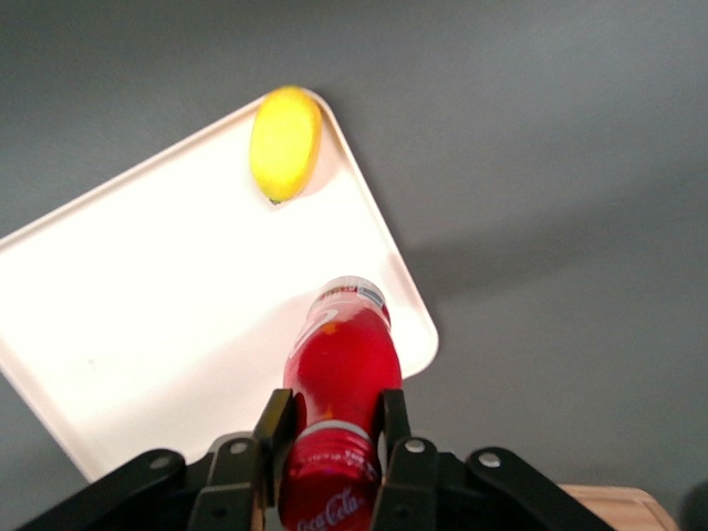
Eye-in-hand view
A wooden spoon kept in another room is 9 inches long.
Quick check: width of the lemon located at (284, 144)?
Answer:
Approx. 48 mm.
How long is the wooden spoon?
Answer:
The wooden spoon is 9 inches long.
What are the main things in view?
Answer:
A lemon, a tray, a Coca-Cola bottle and a black gripper
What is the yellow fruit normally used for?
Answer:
Adding sour flavor to food and drinks
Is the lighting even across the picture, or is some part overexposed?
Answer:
Part of it is overexposed
